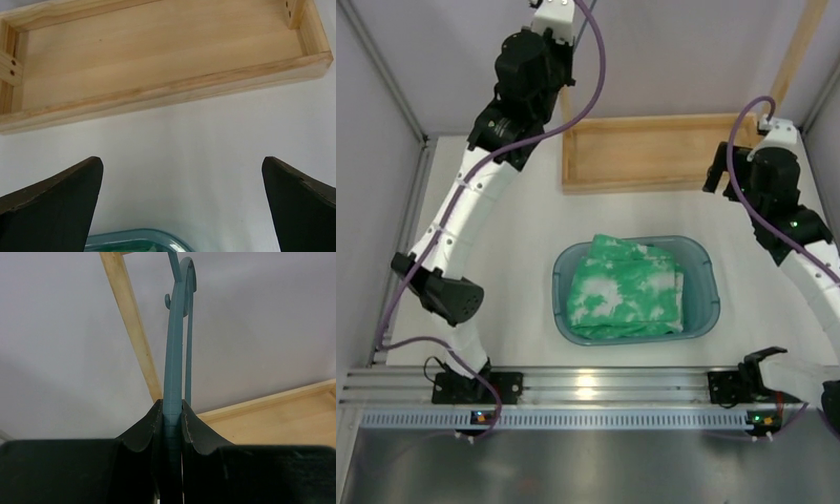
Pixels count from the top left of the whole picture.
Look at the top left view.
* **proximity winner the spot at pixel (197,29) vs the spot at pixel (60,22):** The spot at pixel (197,29).
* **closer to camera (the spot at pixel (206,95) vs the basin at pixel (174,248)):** The basin at pixel (174,248).
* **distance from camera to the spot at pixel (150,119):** 46 centimeters.
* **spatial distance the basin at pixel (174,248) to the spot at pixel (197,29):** 37 centimeters.
